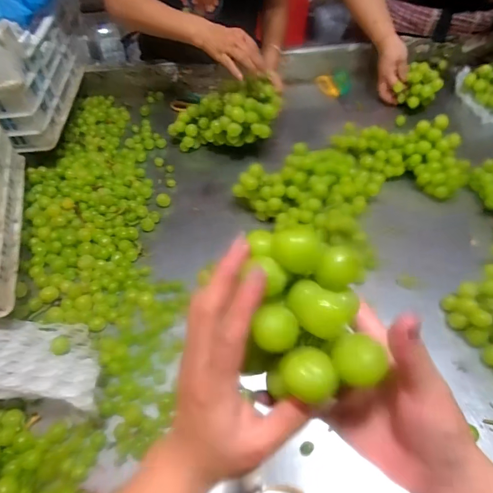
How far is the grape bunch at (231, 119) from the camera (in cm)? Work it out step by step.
Opposite edges: (169, 136), (281, 97)
True size ~ 25.9 cm
Size in pixels = sqrt((281 - 169)**2 + (136 - 97)**2) = 119 px
Focal length ~ 390 px
Distance from the camera = focal length * true size / size in pixels = 390 * 25.9 / 119 = 84.9 cm
